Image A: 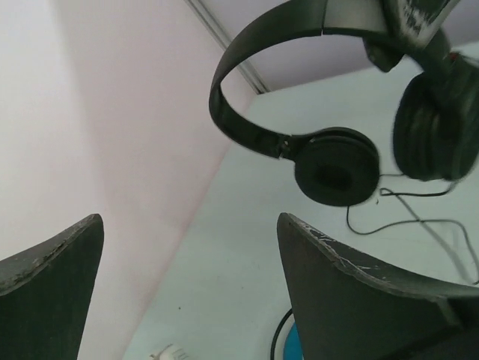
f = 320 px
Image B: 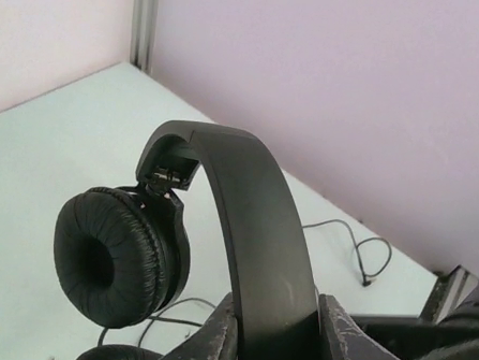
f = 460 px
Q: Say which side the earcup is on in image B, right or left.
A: left
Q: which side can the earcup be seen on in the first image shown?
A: right
